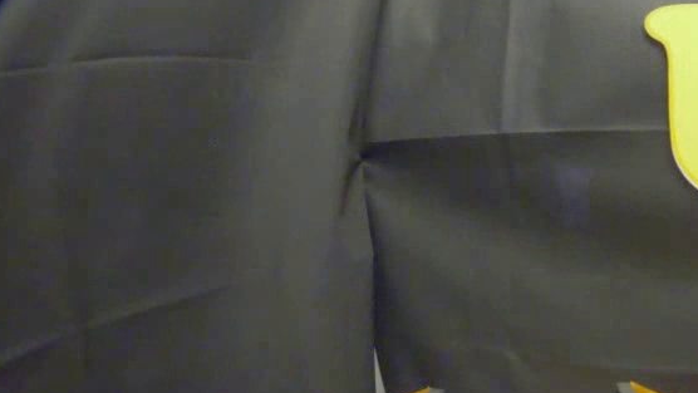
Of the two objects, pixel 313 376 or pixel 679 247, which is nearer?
pixel 679 247

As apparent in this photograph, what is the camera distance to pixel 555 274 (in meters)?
0.54

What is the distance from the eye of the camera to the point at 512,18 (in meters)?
0.61

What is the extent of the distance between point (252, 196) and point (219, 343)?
27.7 cm

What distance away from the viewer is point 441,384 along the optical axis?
725 millimetres

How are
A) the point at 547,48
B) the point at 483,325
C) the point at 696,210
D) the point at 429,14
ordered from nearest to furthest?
1. the point at 696,210
2. the point at 547,48
3. the point at 483,325
4. the point at 429,14

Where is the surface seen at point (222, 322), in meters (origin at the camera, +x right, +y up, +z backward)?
(-0.230, -0.218, -0.623)

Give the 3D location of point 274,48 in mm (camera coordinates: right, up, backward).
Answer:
(-168, 306, -712)

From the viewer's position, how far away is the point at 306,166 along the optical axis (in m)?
0.75

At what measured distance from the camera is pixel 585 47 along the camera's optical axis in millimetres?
504

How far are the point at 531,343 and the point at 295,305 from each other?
421mm

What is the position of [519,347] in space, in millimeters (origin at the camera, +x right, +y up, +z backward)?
(269, -293, -587)

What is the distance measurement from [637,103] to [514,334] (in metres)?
0.47

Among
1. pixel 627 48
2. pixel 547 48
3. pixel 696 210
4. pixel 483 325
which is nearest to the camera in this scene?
pixel 696 210

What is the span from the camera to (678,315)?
15.26 inches

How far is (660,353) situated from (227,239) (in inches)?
27.84

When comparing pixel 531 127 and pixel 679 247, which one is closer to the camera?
pixel 679 247

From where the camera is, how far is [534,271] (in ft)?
1.86

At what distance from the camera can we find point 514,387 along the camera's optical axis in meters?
0.60

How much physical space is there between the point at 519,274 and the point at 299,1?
727 millimetres

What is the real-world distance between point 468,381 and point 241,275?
473 millimetres

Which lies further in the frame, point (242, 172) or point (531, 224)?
point (242, 172)

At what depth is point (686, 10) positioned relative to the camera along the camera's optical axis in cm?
36.7
